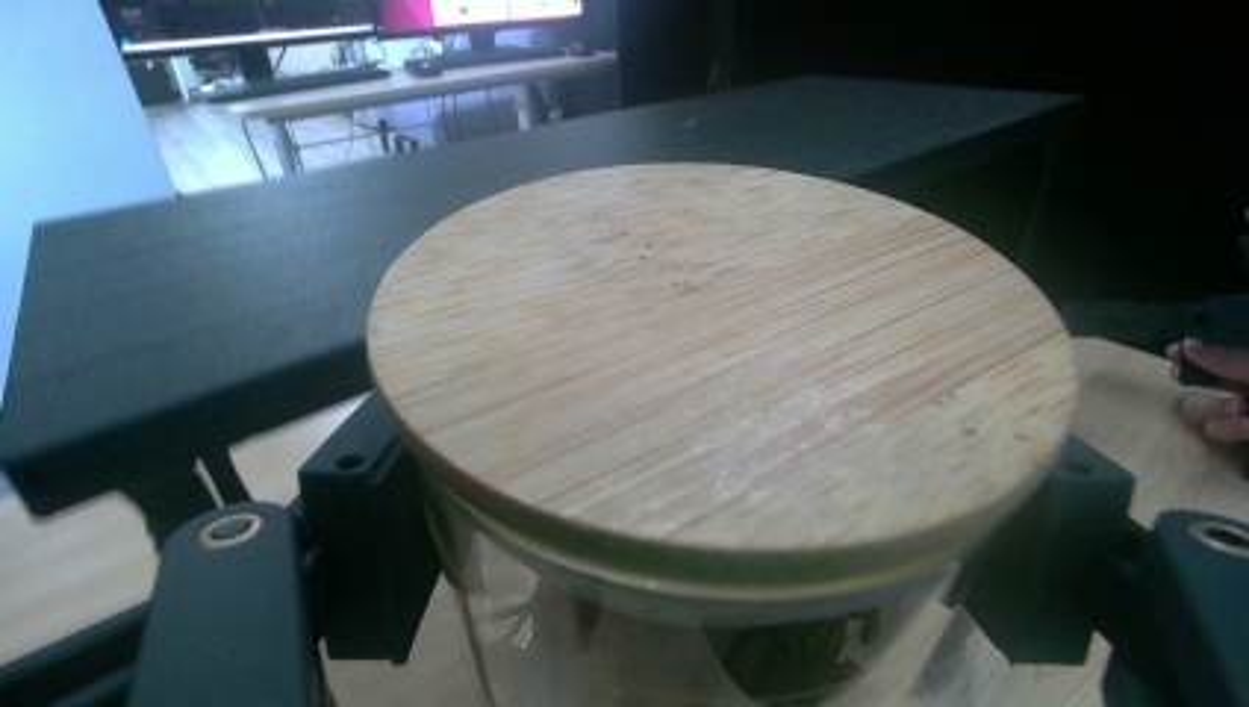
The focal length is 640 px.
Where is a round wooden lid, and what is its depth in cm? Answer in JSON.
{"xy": [726, 375], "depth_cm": 6.5}
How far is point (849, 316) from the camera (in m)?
0.07
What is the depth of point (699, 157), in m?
0.29
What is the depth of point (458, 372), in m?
0.07
